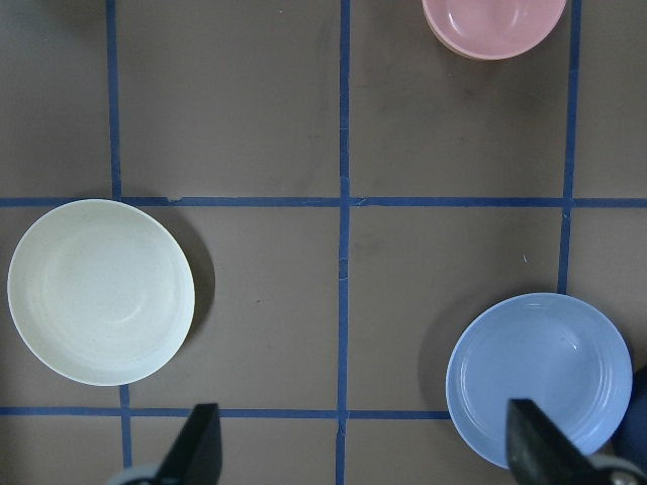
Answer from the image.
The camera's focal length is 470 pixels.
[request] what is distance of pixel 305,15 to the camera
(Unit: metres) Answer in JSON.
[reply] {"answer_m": 0.486}
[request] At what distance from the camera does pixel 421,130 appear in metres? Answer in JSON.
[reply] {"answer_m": 0.497}
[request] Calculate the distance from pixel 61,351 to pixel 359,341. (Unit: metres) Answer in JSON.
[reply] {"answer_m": 0.329}
